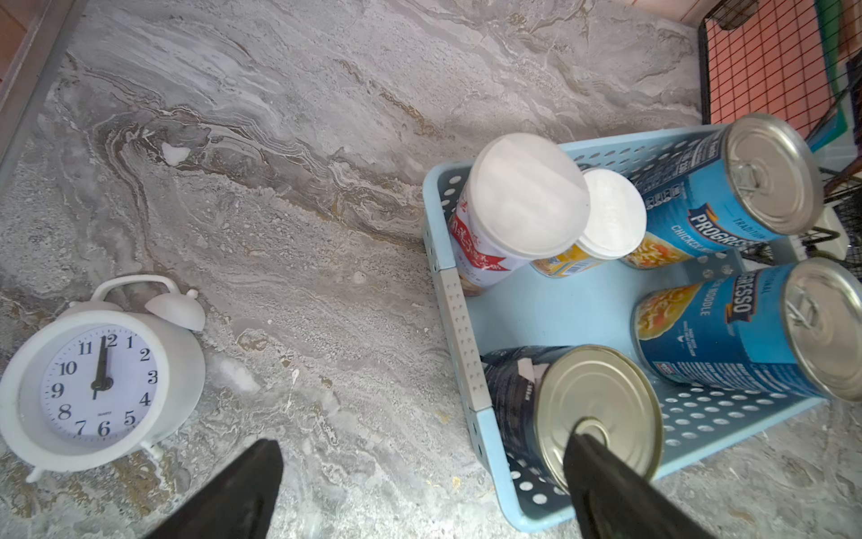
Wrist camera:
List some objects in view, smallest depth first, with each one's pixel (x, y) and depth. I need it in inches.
metal tin can: [540, 395], 5.9 in
white lidded container: [523, 200], 6.0 in
white alarm clock: [101, 383], 7.1 in
metal tin can: [753, 179], 7.9 in
metal tin can: [616, 223], 8.4 in
light blue plastic basket: [595, 305], 11.2 in

